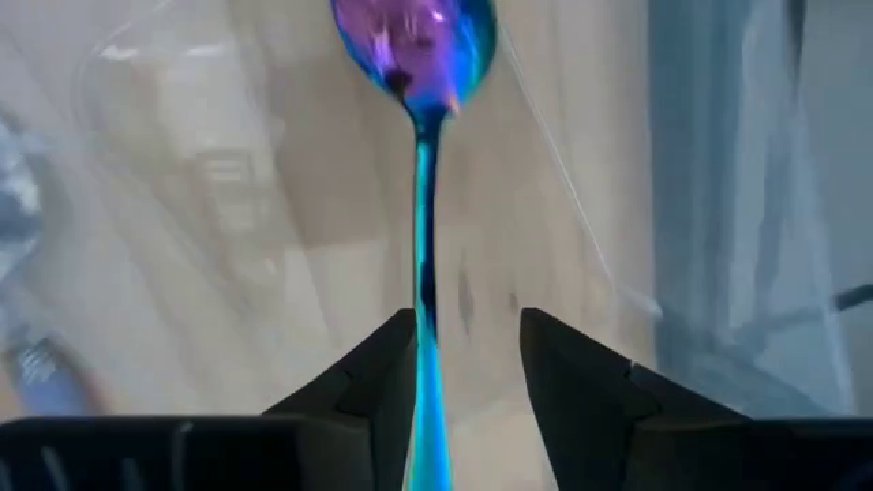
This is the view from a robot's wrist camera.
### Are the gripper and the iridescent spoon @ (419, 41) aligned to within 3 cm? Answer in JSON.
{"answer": false}

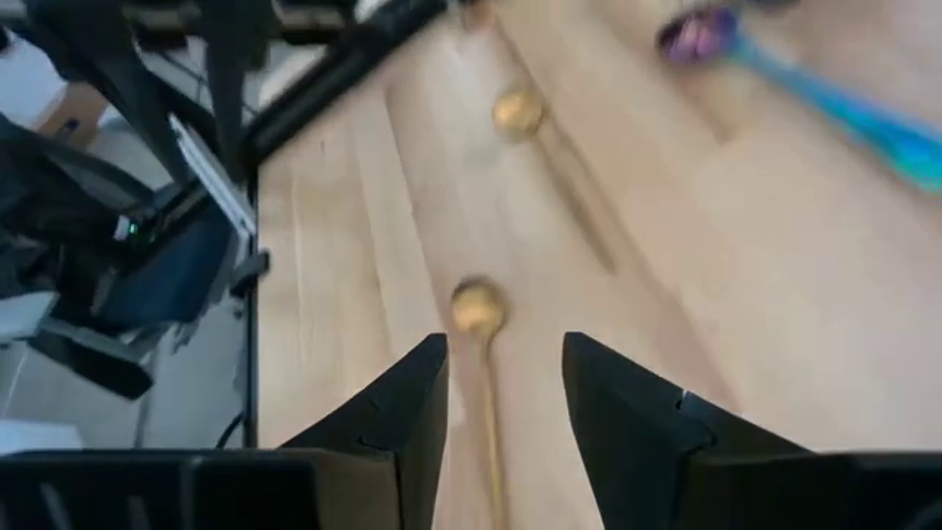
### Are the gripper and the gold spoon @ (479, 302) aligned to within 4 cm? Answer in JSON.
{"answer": false}

